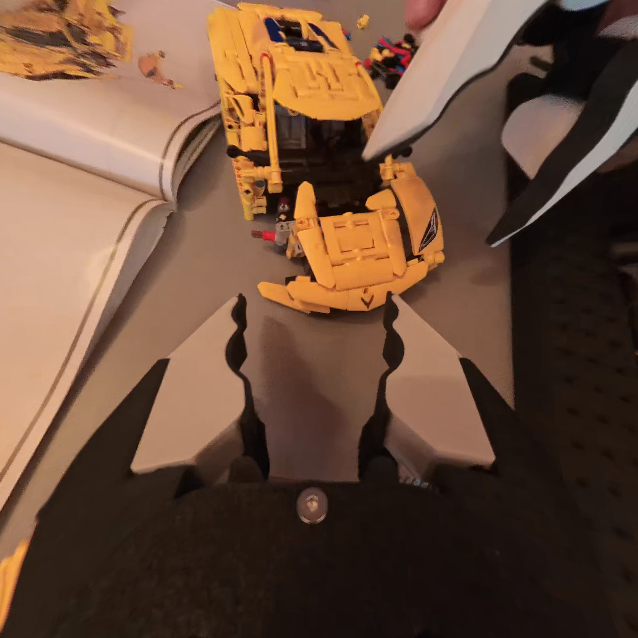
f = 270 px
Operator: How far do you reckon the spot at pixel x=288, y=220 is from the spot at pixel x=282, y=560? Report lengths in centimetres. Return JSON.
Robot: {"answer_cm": 17.2}
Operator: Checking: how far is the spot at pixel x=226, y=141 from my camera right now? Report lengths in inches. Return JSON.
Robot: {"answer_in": 8.8}
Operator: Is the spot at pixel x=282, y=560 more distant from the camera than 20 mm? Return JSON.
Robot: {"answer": true}
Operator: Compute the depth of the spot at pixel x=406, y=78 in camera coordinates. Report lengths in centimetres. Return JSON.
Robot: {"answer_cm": 10.0}
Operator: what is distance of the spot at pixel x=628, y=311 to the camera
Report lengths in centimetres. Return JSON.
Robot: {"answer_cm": 22.5}
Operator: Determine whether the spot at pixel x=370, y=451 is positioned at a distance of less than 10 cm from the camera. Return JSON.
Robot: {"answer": false}
